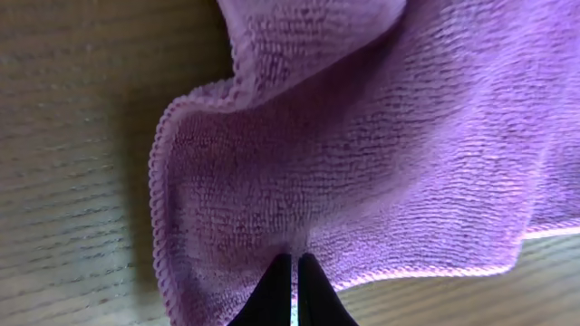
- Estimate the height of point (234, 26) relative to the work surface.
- Approximately 1.6cm
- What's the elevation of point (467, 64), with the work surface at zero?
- Approximately 1.8cm
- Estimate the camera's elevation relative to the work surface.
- Approximately 9.1cm
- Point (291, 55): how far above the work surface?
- Approximately 1.9cm
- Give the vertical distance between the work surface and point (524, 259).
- Approximately 0.0cm
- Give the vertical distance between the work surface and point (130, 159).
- Approximately 0.0cm
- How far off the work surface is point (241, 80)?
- Approximately 1.6cm
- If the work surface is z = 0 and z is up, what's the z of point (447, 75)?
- Approximately 1.8cm
